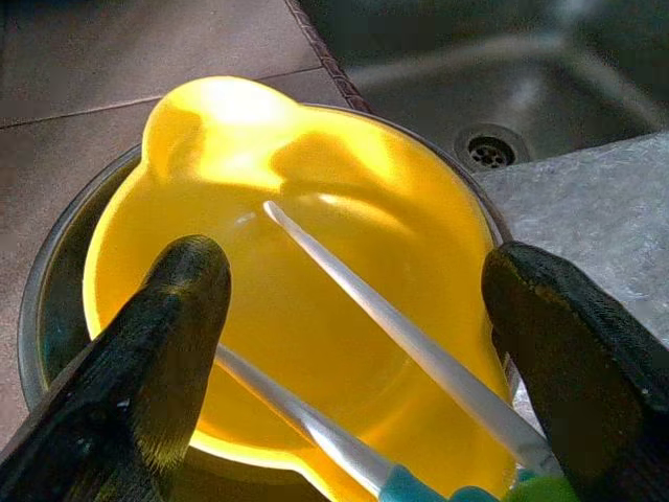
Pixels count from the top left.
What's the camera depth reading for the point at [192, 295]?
Around 7.8 centimeters
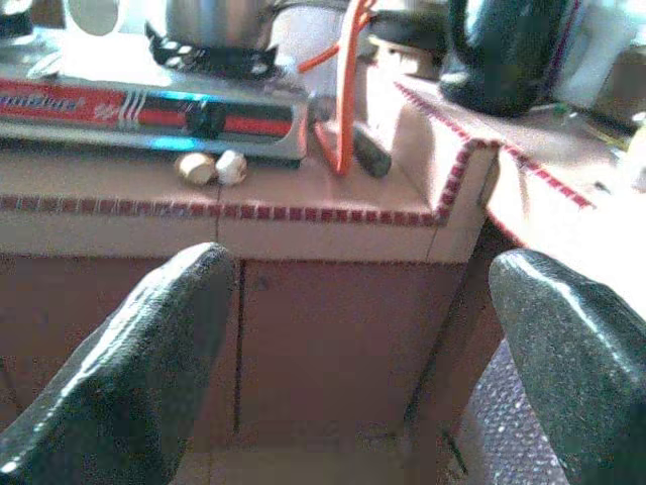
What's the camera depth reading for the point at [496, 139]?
Around 48.7 centimeters
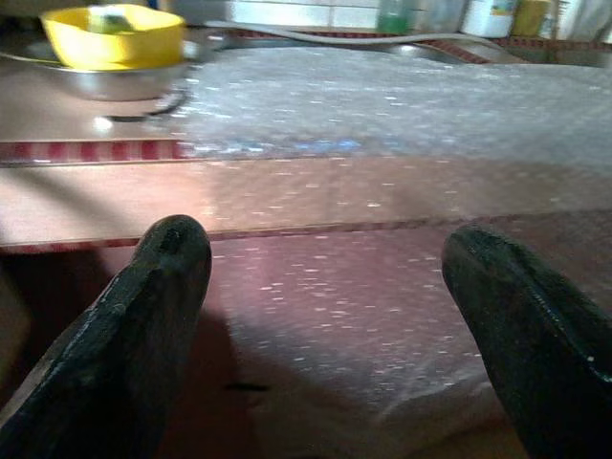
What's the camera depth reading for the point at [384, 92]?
Around 31.5 centimeters
